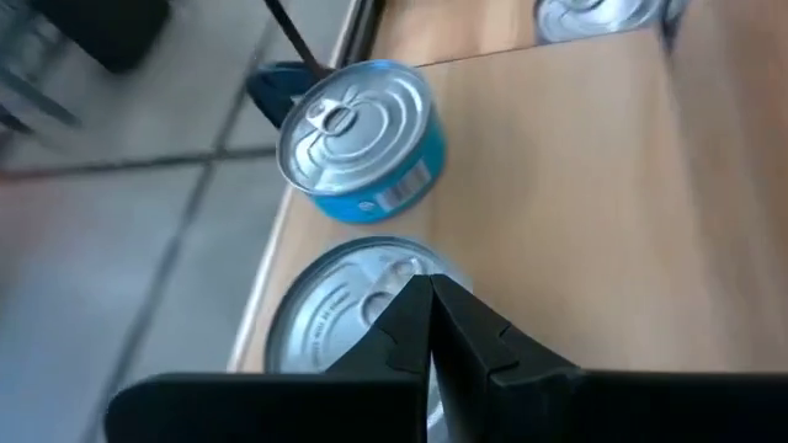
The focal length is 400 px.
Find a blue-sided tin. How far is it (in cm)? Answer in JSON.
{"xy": [362, 149], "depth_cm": 18.5}
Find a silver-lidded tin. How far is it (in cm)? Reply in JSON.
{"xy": [321, 309], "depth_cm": 15.1}
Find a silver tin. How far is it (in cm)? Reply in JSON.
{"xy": [581, 20], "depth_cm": 23.0}
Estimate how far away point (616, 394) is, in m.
0.035
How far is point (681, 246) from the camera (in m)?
0.149
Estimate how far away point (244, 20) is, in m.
2.319
